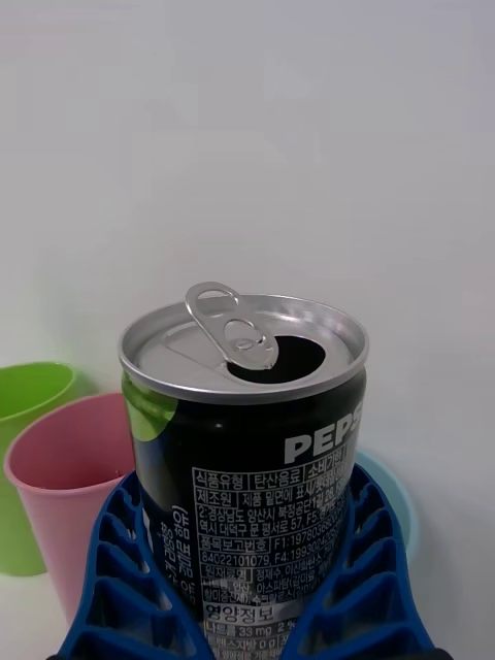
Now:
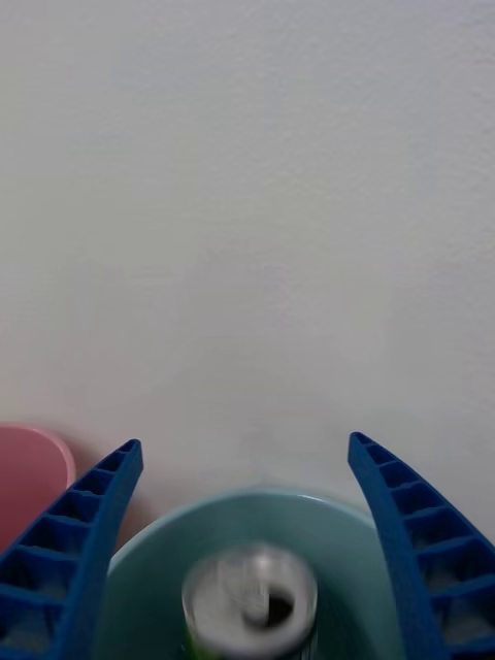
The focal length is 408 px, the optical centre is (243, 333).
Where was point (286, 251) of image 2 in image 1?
[317, 282]
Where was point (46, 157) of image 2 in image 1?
[187, 229]
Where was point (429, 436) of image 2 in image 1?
[404, 396]
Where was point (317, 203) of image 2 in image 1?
[333, 257]
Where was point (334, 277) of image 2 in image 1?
[344, 298]
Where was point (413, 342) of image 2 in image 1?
[389, 336]
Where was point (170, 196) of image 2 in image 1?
[254, 251]
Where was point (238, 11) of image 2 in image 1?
[292, 162]
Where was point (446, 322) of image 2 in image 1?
[406, 323]
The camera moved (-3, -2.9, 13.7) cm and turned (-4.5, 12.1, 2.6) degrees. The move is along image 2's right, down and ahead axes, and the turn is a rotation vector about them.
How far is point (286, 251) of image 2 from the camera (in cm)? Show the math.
In image 1: (317, 282)
Lens distortion: small
Without the rotation = (317, 282) rotated by (4.5, -12.1, -2.6) degrees = (227, 249)
Parallax in x = 227 - 286 = -59 px
Pixels from centre = 227 - 243 = -16 px
Depth = (focal length · move right - pixels from centre · move ahead) / parallax = (408 · (-3) - (-16) · 13.7) / (-59) = (-1224 - (-219.2)) / (-59) = -1004.8 / (-59) = 17.0 cm
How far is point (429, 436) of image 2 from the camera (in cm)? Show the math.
In image 1: (404, 396)
Lens distortion: small
Without the rotation = (404, 396) rotated by (4.5, -12.1, -2.6) degrees = (312, 356)
Parallax in x = 312 - 429 = -117 px
Pixels from centre = 312 - 243 = 69 px
Depth = (focal length · move right - pixels from centre · move ahead) / parallax = (408 · (-3) - 69 · 13.7) / (-117) = (-1224 - 945.3) / (-117) = -2169.3 / (-117) = 18.5 cm
